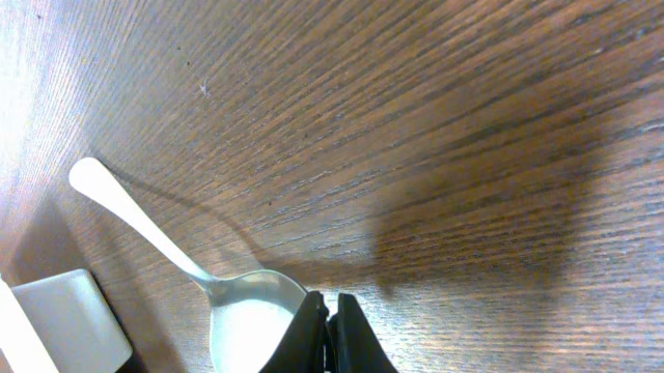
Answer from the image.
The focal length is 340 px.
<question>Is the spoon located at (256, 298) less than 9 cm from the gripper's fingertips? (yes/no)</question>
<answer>Yes</answer>
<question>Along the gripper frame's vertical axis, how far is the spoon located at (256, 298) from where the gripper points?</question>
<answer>2.8 cm down</answer>
